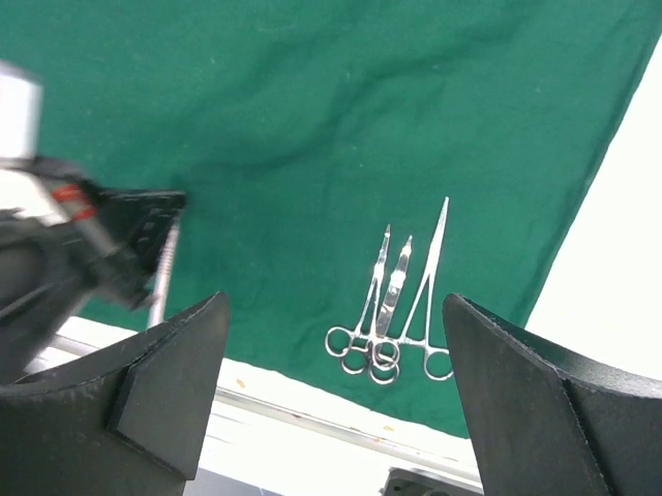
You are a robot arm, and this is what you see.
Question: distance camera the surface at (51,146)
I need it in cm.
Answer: 35.0cm.

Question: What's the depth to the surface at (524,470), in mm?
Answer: 84mm.

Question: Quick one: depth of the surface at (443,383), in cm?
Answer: 35.5cm.

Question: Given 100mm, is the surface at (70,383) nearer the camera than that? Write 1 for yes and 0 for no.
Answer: 1

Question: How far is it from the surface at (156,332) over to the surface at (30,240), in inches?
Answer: 5.9in.

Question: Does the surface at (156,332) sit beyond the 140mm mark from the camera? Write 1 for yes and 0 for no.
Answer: 0

